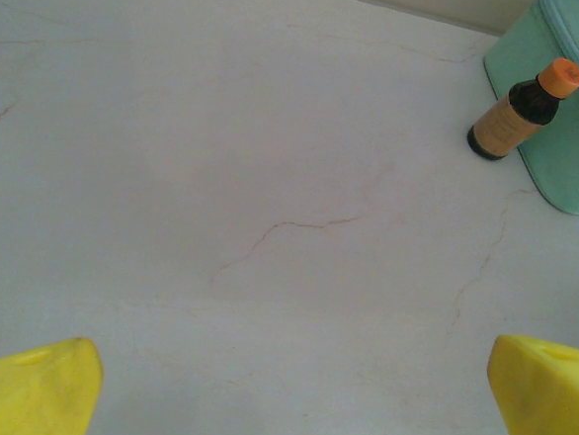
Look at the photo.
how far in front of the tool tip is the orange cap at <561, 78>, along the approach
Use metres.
0.251 m forward.
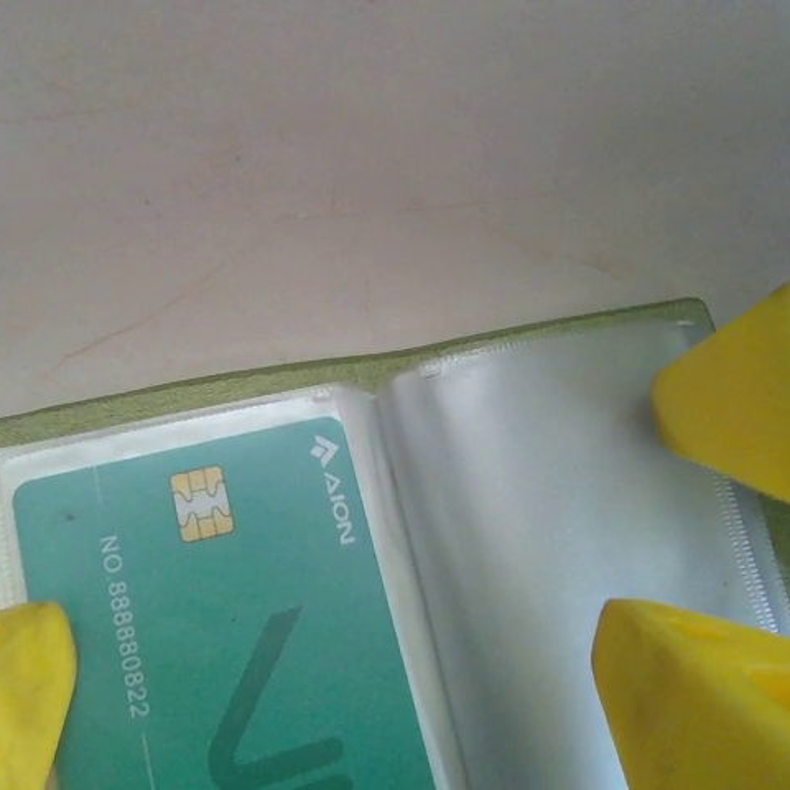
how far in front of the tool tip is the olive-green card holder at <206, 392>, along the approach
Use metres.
0.039 m forward.
